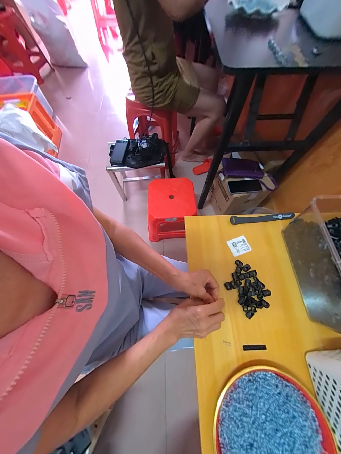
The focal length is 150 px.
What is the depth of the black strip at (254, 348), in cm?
35.1
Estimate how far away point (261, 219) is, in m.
0.464
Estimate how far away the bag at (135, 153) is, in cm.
79.8
